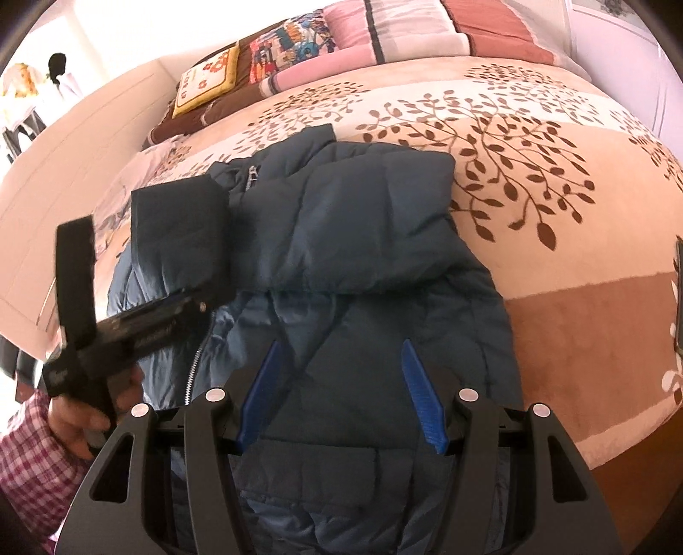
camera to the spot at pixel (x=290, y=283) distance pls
8.6 inches
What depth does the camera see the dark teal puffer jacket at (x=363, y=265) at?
7.7 inches
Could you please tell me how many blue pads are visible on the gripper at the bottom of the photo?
There are two blue pads.
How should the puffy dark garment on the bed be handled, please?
Grip the fabric gently and keep the gripper clear of the zip so that nothing snags.
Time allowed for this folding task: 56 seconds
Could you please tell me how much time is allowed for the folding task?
56 seconds
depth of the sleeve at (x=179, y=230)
9.2 inches
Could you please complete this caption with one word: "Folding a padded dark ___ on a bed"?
Jacket
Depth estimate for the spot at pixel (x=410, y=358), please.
4.2 inches
